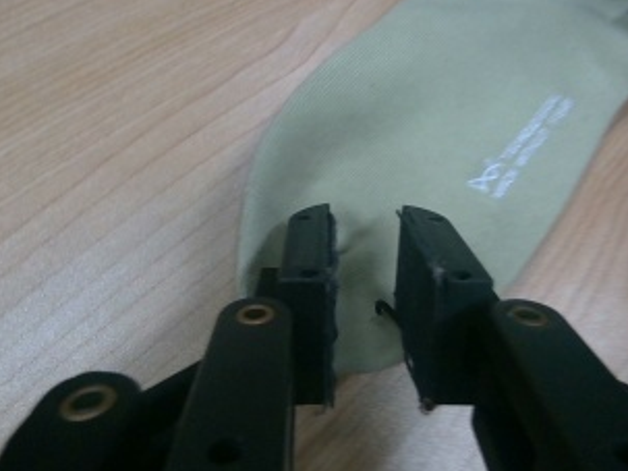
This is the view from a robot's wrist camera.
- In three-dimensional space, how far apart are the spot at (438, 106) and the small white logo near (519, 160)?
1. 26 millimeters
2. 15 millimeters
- 1.
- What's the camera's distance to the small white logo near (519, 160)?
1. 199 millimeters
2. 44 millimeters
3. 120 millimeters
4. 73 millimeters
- 3.
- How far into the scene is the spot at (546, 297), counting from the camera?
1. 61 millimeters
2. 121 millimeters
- 2.
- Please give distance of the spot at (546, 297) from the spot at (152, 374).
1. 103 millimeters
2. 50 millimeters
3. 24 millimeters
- 1.
